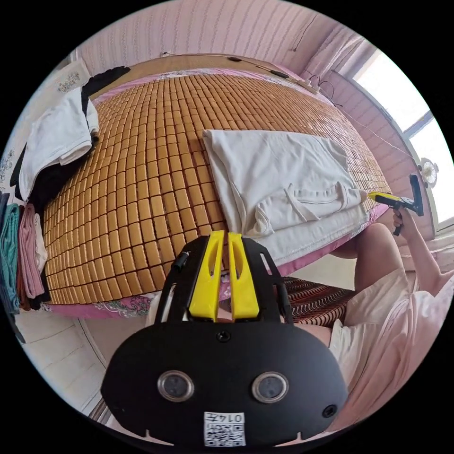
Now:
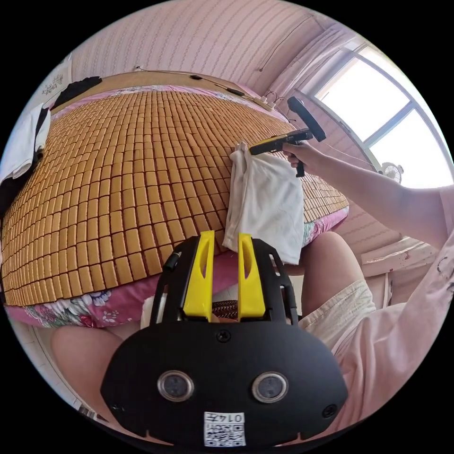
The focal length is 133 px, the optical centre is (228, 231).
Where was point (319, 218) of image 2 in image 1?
[368, 210]
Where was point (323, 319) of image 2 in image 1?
[373, 292]
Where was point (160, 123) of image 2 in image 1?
[238, 110]
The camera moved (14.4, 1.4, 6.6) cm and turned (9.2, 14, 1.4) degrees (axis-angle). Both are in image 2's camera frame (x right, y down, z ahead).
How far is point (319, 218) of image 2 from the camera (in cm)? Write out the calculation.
In image 1: (368, 210)
Lens distortion: too large to triangulate
Depth ≈ 42.7 cm
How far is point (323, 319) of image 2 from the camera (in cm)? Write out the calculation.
In image 1: (373, 292)
Lens distortion: too large to triangulate
Depth ≈ 19.6 cm
